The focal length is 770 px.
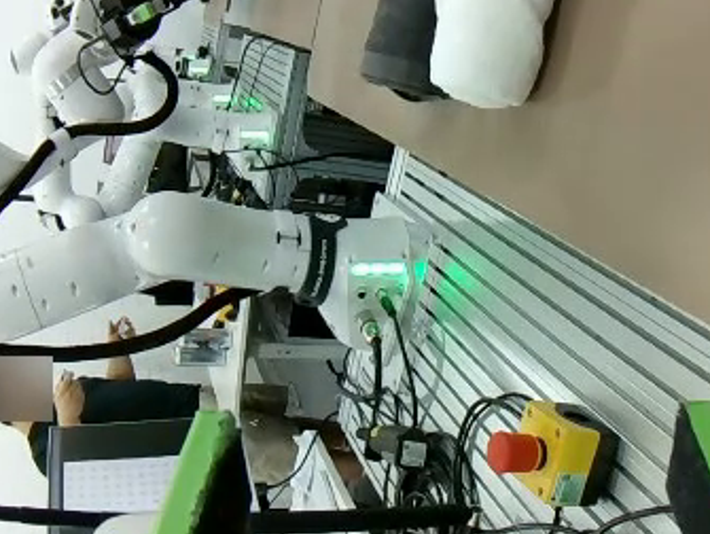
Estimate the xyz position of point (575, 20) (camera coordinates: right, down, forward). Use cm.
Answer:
(15.0, -17.2, 49.8)

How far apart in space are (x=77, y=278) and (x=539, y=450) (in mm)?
610

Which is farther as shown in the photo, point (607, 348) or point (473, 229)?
point (473, 229)

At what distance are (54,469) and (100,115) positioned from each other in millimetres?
647

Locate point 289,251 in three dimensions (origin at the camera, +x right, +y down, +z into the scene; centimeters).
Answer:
(-9.0, -2.1, 103.9)

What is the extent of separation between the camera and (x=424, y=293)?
105.1cm

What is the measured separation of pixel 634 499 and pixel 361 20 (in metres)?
0.669

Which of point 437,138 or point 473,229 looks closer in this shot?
point 437,138

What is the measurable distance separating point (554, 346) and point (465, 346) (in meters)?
0.194

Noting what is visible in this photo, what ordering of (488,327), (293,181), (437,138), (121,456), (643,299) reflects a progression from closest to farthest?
(643,299) < (437,138) < (488,327) < (121,456) < (293,181)

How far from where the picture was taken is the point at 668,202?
1.312 ft

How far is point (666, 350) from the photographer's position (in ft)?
1.947

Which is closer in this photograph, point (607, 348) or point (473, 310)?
point (607, 348)

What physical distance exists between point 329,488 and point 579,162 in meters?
0.935

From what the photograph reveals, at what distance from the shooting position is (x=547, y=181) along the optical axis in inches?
20.39

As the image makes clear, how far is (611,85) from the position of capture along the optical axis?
17.95 inches

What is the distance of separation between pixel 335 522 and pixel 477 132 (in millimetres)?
406

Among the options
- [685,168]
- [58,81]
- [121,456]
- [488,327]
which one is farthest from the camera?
[121,456]

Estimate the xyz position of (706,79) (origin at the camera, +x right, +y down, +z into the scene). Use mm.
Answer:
(189, -102, 376)

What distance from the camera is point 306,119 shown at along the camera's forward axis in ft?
7.265

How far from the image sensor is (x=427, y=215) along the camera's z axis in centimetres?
108.3

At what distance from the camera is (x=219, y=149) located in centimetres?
220.8

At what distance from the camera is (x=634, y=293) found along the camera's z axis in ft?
2.101
